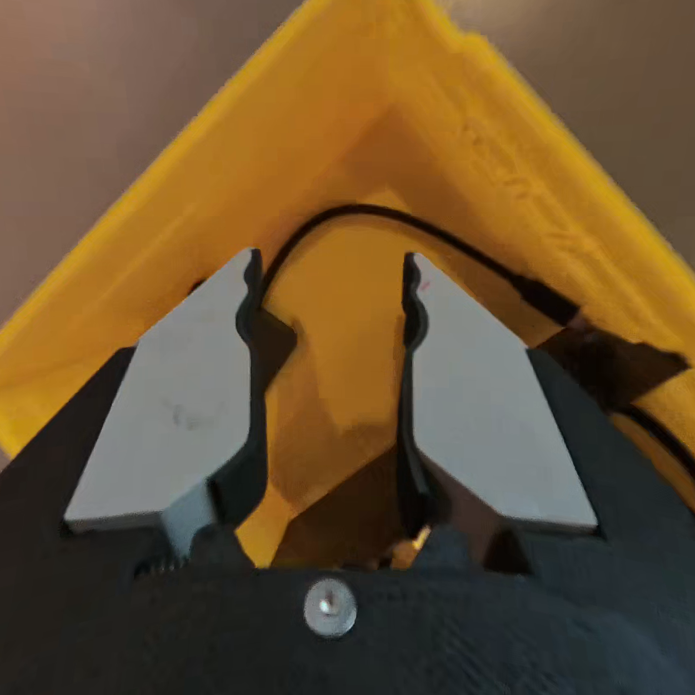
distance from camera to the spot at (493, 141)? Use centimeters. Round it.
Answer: 13 cm.
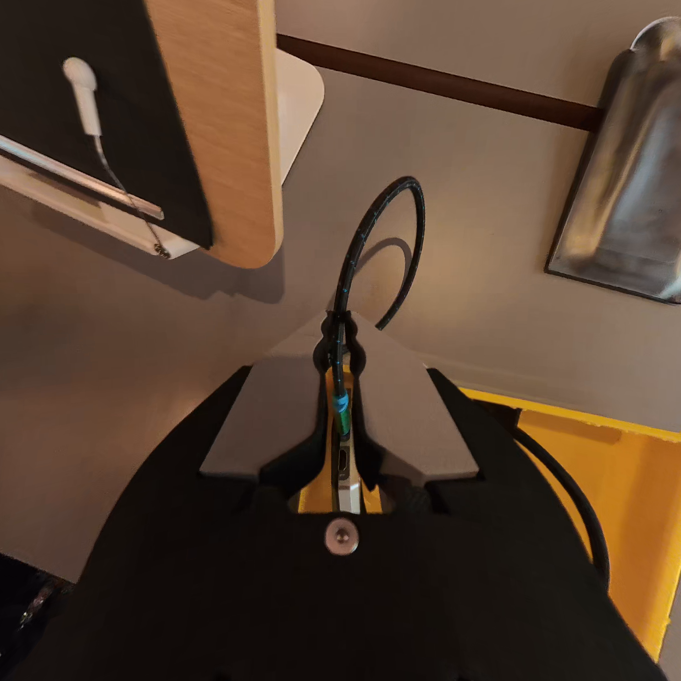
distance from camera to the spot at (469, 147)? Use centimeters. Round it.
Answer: 26 cm.
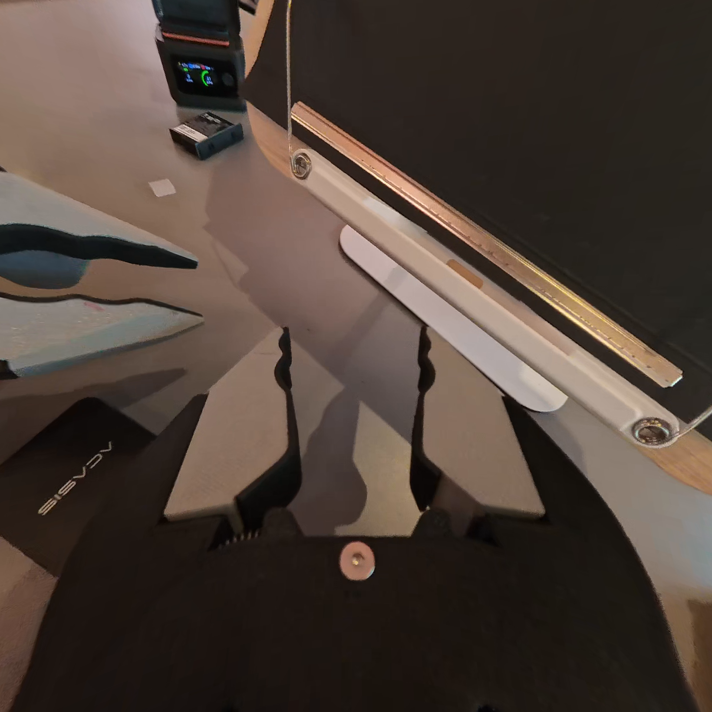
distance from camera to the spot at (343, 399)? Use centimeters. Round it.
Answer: 19 cm.
